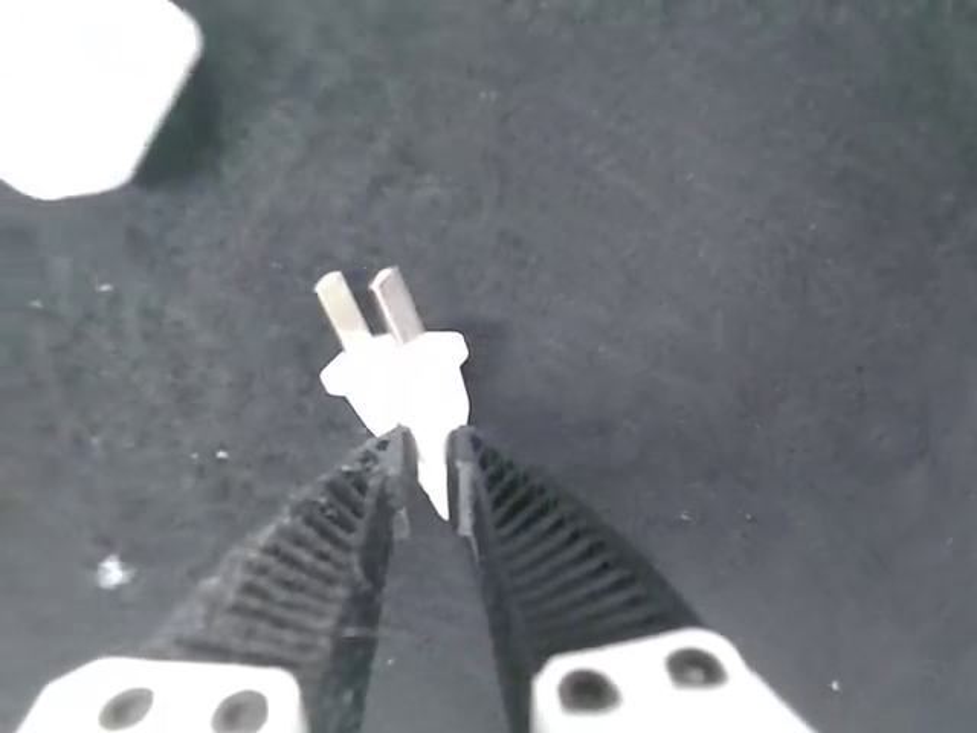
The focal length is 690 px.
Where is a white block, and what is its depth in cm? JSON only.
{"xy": [84, 84], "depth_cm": 8.9}
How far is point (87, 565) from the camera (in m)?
0.13
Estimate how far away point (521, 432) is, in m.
0.13
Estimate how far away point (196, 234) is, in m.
0.11
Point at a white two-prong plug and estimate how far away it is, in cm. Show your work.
Pixel: (394, 374)
Endpoints: (361, 419), (456, 332)
Size in the image = sqrt((456 - 361)**2 + (419 - 332)**2) = 129 px
True size ~ 2.3 cm
Distance = focal length * true size / size in the image = 690 * 2.3 / 129 = 12.3 cm
